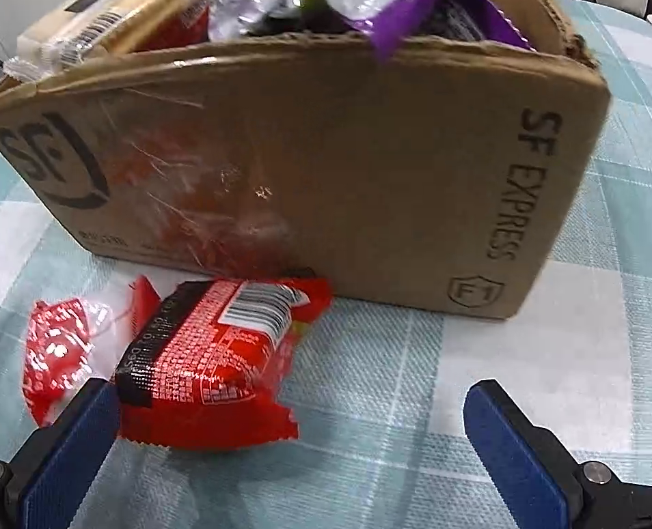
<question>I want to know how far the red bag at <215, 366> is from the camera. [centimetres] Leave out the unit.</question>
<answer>10.6</answer>
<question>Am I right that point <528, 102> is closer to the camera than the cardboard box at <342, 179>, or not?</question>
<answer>yes</answer>
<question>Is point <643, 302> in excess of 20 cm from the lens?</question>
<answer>no</answer>
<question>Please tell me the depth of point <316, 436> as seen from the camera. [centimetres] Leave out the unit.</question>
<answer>13.1</answer>
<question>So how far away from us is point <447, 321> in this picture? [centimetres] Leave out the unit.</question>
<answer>14.9</answer>
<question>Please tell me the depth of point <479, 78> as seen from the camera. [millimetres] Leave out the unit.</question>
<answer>70</answer>
